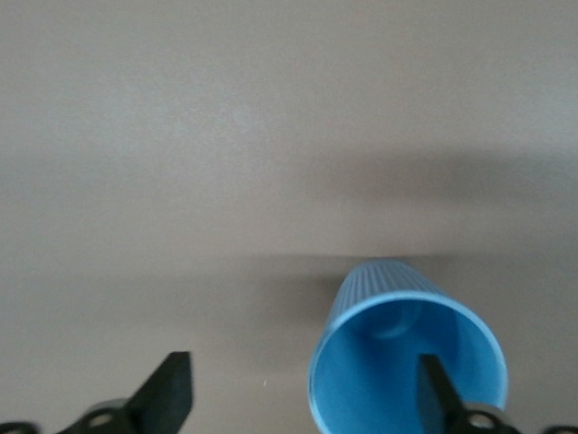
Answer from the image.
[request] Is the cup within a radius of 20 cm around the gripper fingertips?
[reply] Yes
